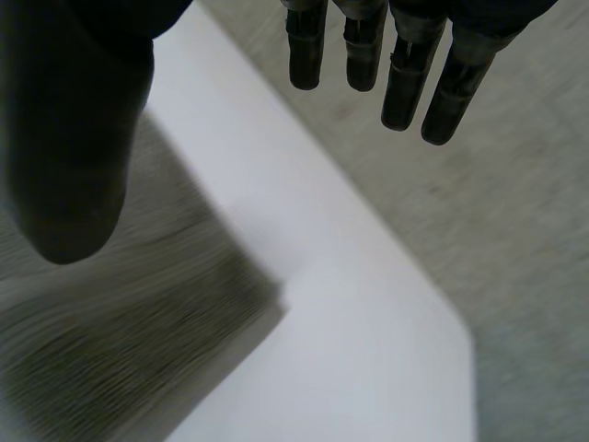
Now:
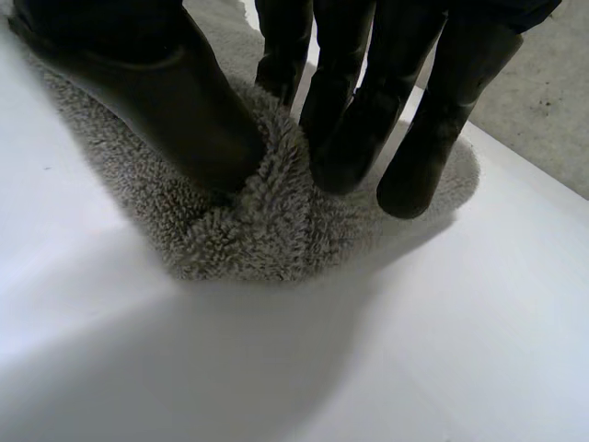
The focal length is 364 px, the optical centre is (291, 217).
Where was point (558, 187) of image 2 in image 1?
[337, 181]
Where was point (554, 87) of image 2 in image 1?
[351, 96]
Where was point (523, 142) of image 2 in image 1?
[324, 137]
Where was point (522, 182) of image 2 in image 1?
[303, 174]
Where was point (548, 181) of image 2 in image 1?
[331, 175]
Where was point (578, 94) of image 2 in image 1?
[365, 107]
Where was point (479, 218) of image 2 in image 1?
[229, 206]
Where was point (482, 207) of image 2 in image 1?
[240, 196]
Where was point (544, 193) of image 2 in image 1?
[318, 186]
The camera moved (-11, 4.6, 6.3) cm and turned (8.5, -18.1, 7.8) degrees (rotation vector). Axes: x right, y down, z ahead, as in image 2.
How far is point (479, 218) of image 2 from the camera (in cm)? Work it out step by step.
Match in image 1: (229, 206)
Lens distortion: small
Without the rotation = (229, 206) rotated by (-8.5, 18.1, -7.8) degrees = (348, 261)
Shift in x = 348 − 479 = -131 px
Pixels from centre = 348 − 291 = 57 px
Depth = (focal length × move right − pixels from centre × move ahead) ÷ shift = (364 × (-11) − 57 × 6.3) ÷ (-131) = (-4004 − 359.1) ÷ (-131) = -4363.1 ÷ (-131) = 33.3 cm
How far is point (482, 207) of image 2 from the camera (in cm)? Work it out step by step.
Match in image 1: (240, 196)
Lens distortion: small
Without the rotation = (240, 196) rotated by (-8.5, 18.1, -7.8) degrees = (357, 250)
Shift in x = 357 − 482 = -125 px
Pixels from centre = 357 − 291 = 66 px
Depth = (focal length × move right − pixels from centre × move ahead) ÷ shift = (364 × (-11) − 66 × 6.3) ÷ (-125) = (-4004 − 415.8) ÷ (-125) = -4419.8 ÷ (-125) = 35.4 cm
